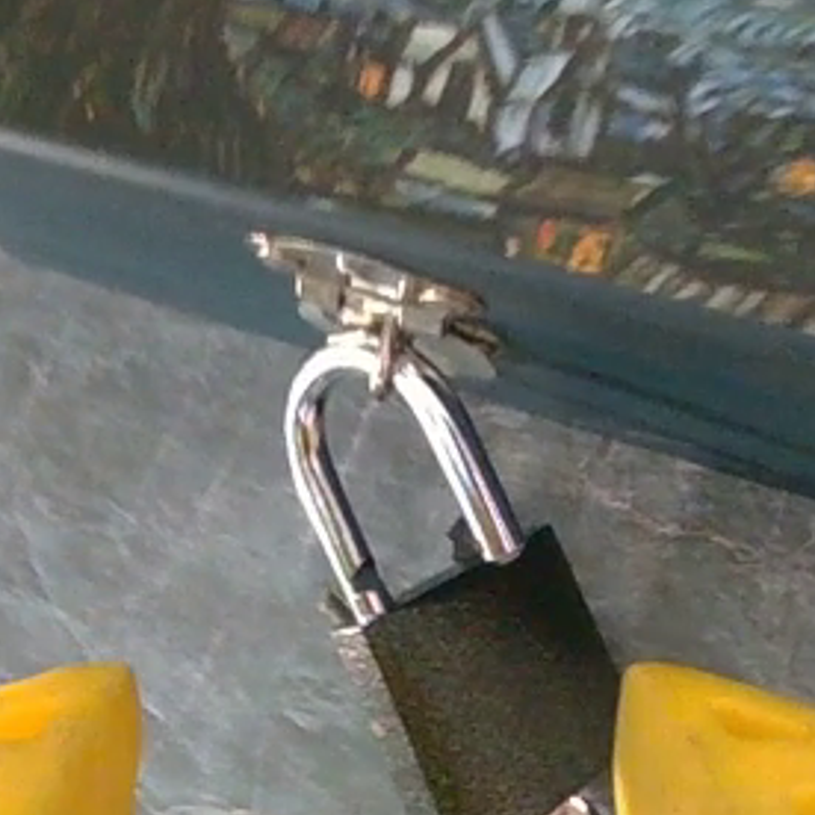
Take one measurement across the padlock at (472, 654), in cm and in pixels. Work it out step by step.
Real span ≈ 2.7 cm
Edges: (379, 695), (585, 605)
Apparent span = √((585 - 379)² + (695 - 605)²) = 225 px
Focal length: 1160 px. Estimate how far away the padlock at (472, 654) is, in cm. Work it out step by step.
Distance from the camera = focal length · real span / apparent span = 1160 · 2.7 / 225 = 13.9 cm
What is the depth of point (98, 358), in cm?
17.7
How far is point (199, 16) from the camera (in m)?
0.104
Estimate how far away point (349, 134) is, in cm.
9.7
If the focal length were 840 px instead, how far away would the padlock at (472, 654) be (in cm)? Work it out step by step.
Distance from the camera = focal length · real span / apparent span = 840 · 2.7 / 225 = 10.1 cm
